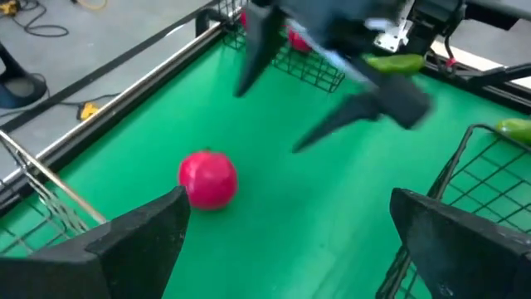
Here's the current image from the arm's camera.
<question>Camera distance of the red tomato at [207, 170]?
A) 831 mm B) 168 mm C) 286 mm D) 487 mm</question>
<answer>C</answer>
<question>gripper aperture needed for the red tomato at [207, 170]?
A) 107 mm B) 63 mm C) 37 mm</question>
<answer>B</answer>
